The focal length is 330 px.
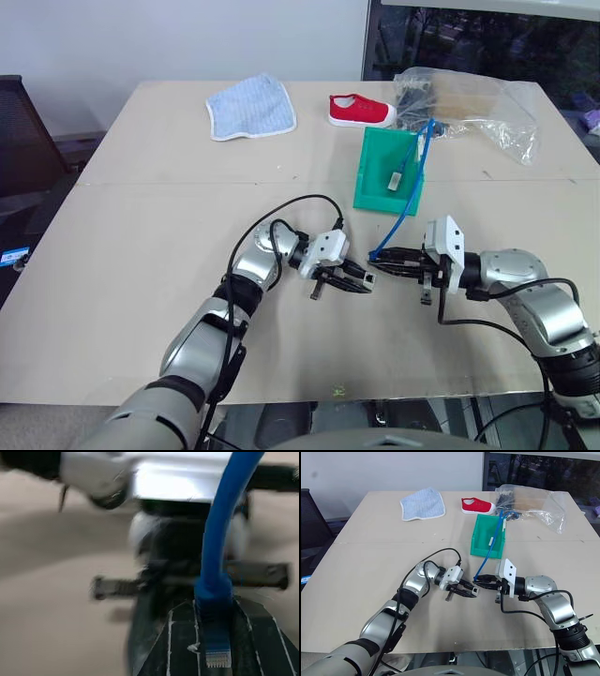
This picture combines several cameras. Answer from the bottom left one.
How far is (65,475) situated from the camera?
218 millimetres

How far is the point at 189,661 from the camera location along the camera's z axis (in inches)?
2.56

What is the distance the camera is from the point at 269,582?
0.156 metres

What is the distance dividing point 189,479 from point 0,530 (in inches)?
7.92

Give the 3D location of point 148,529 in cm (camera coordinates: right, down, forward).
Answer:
(0.0, -1.7, 16.4)

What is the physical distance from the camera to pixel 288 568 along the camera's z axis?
0.511 ft

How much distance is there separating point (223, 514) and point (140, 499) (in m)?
0.056

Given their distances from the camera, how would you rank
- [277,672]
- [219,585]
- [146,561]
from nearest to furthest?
[277,672] < [219,585] < [146,561]

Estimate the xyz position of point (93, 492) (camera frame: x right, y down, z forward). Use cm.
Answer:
(-3.6, -4.6, 22.3)

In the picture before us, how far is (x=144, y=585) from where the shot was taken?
16.3 centimetres

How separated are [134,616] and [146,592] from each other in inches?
0.51

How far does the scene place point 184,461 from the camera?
117 millimetres

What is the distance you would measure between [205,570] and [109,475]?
145mm

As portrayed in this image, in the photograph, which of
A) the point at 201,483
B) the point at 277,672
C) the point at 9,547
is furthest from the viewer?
the point at 9,547

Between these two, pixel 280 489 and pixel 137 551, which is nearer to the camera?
pixel 280 489

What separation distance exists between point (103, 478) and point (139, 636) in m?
0.109

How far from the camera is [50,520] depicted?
27.4cm

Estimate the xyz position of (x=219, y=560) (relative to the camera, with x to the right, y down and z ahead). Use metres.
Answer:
(0.017, -0.001, 0.079)

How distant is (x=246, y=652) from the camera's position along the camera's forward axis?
2.77 inches

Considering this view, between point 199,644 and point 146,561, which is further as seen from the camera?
point 146,561

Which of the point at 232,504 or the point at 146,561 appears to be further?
the point at 146,561

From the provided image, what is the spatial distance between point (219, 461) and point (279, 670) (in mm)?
78

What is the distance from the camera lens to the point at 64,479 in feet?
0.726
